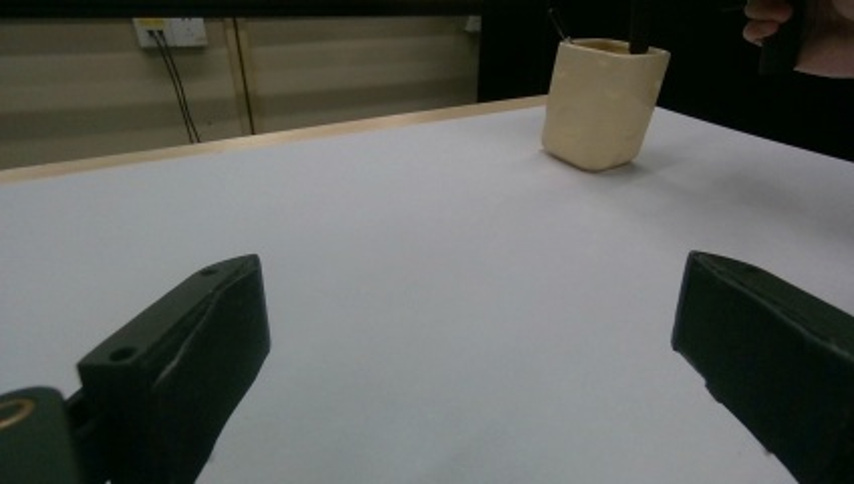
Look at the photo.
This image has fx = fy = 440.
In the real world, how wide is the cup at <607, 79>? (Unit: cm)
About 9.8 cm
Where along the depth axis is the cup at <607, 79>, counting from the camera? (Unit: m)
About 0.378 m
